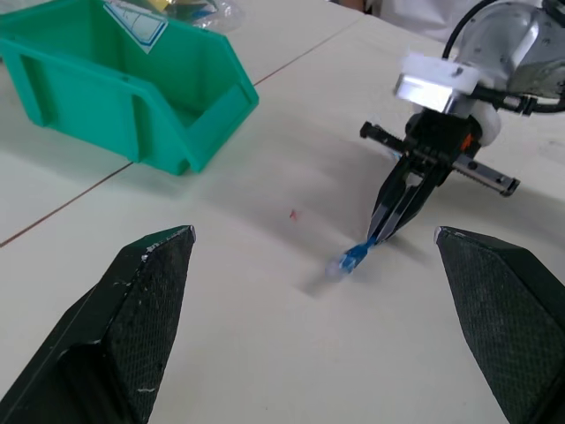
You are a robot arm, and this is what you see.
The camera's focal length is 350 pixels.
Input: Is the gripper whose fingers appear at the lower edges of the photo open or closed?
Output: The gripper is open, with its two fingers spread well apart.
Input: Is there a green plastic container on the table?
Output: Yes, there is.
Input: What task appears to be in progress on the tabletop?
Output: Handling a small blue item with robotic grippers
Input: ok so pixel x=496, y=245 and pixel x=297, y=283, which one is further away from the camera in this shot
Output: pixel x=297, y=283
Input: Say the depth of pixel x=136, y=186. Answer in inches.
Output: 10.6
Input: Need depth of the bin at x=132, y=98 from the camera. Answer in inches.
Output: 8.9
